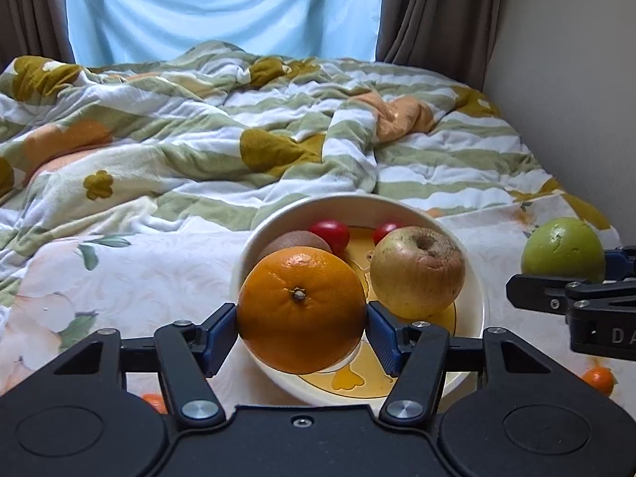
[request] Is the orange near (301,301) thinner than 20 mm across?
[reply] no
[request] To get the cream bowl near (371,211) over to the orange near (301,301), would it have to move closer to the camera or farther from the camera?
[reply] closer
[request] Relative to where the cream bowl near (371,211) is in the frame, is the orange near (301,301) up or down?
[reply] down
